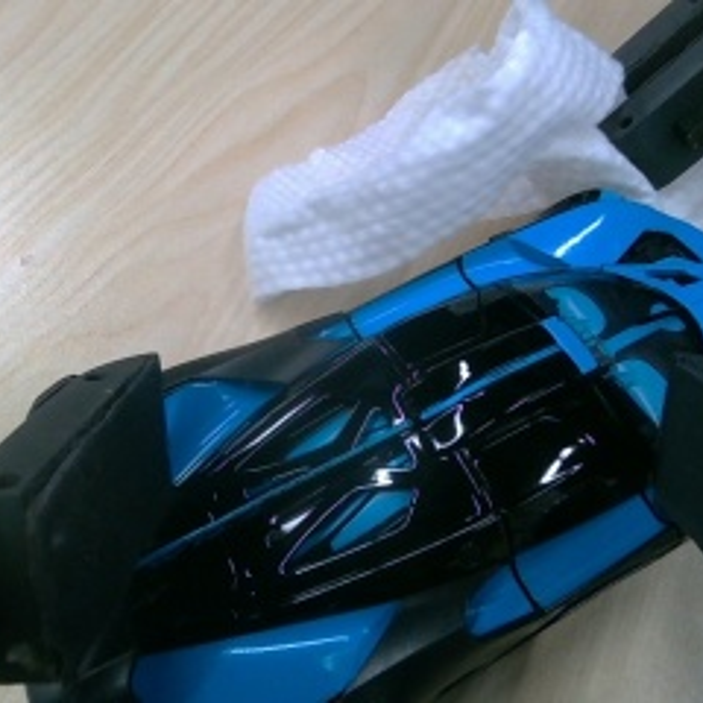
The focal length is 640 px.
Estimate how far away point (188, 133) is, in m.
0.18
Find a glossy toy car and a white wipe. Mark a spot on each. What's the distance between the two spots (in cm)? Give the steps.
Glossy toy car: at (408, 446), depth ≈ 9.5 cm
White wipe: at (487, 144), depth ≈ 13.2 cm
Difference in the image plane ≈ 6.0 cm
Depth difference = 13.2 - 9.5 = 3.7 cm
Total distance = √(difference in the image plane² + depth difference²) = √(6.0² + 3.7²) = 7.0 cm
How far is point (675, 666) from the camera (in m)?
0.11
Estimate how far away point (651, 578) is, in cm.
11.7
